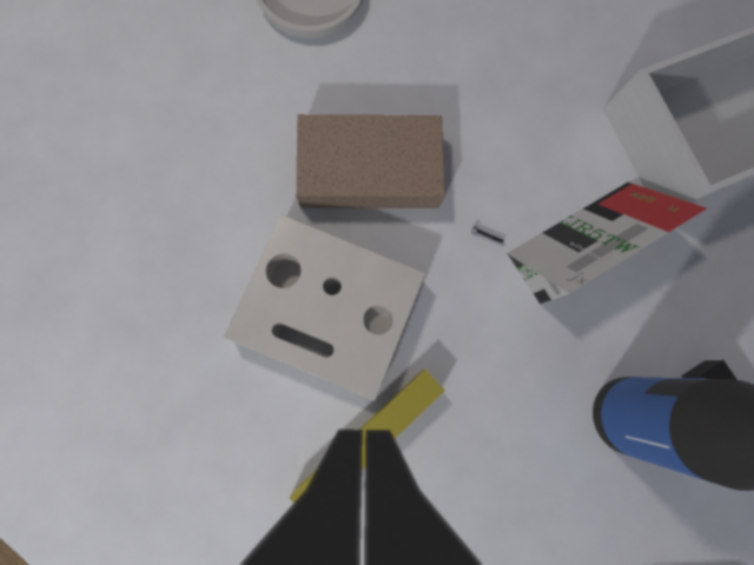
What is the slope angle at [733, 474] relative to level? Roughly 62°.
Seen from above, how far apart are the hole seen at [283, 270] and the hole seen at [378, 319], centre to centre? Roughly 8.0 cm.
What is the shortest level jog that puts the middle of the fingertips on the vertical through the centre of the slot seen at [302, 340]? Roughly 5.7 cm.
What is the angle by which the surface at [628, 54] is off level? Roughly 0°.
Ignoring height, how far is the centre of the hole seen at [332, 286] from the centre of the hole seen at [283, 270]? Roughly 3.9 cm.
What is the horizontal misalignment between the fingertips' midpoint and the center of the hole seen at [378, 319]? Roughly 5.6 cm.
